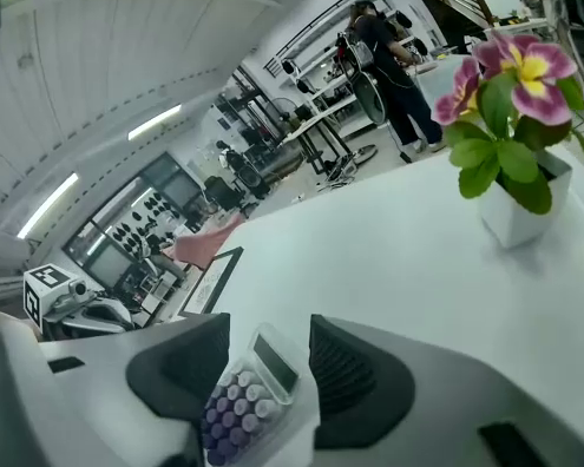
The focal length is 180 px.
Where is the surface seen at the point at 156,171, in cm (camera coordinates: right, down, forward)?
(-349.7, -162.0, 371.0)

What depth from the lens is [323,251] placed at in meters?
0.274

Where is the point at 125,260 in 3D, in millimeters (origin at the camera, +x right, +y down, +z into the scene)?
(-3767, 636, 3050)

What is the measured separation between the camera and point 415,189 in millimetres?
231

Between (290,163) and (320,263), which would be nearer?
(320,263)

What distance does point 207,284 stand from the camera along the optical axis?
43.4cm

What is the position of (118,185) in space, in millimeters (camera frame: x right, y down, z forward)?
(-3946, -1096, 2911)

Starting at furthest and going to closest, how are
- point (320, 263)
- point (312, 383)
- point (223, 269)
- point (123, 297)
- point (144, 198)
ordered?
point (144, 198) > point (123, 297) > point (223, 269) > point (320, 263) > point (312, 383)

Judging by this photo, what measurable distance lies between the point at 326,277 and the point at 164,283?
4577mm

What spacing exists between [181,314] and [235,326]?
0.246 meters

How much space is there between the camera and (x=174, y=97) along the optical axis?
99.49 inches

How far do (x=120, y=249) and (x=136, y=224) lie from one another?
0.691 metres

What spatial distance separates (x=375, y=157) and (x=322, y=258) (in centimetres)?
226.8

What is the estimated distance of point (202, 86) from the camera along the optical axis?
2940 millimetres

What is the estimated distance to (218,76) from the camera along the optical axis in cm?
301.2

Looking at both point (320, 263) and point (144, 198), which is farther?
point (144, 198)

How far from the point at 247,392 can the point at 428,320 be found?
18.4 centimetres

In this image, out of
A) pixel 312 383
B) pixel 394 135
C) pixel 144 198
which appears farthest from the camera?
pixel 144 198

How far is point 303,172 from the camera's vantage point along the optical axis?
3.319 meters

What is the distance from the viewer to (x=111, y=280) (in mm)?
2743

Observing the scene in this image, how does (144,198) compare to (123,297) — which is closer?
(123,297)

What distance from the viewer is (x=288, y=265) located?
305 millimetres

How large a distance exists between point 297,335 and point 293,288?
0.074 meters
